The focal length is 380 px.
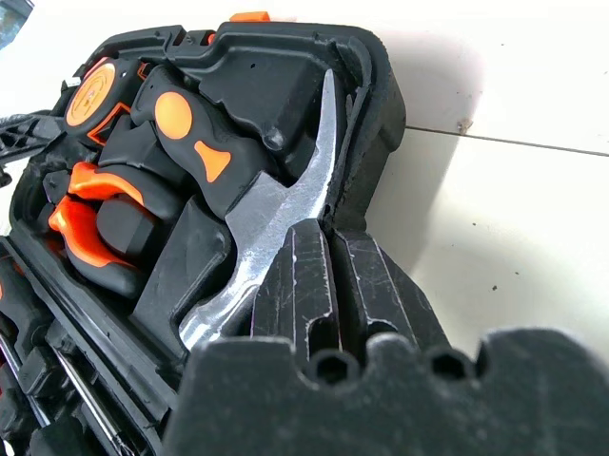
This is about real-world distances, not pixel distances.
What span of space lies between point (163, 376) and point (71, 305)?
0.268 ft

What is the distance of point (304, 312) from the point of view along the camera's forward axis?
64 millimetres

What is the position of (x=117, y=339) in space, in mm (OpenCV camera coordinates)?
(-69, 43, 142)

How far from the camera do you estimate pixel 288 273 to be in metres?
0.074

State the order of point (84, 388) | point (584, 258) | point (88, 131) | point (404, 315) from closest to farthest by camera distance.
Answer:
point (404, 315)
point (584, 258)
point (84, 388)
point (88, 131)

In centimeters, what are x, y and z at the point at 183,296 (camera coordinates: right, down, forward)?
(-4.3, 2.6, 14.0)

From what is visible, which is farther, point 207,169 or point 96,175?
point 96,175

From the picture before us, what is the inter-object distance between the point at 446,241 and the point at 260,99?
8.6 cm

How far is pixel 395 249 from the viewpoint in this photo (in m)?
0.132

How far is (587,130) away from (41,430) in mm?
231

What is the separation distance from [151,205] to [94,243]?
0.044 metres

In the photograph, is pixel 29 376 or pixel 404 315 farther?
pixel 29 376

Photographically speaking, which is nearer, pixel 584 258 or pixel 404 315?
pixel 404 315

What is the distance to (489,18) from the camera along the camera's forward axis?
0.478ft

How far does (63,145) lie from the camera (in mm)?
238

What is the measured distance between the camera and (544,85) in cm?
12.6

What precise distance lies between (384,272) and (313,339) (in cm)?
2.1

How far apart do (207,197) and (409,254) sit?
78 millimetres

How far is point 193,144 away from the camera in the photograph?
0.157 meters

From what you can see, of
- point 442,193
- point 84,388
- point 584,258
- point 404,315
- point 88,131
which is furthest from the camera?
point 88,131

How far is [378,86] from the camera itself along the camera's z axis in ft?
0.359

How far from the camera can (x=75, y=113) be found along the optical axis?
0.737 ft

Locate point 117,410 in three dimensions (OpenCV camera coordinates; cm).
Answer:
(-7.2, 7.4, 14.9)
